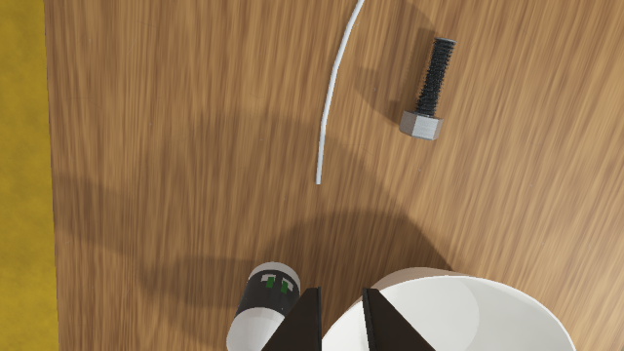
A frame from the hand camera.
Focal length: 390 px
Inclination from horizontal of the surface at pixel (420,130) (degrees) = 0
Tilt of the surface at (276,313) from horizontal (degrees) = 90
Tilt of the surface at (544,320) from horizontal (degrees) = 64
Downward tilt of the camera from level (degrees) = 72
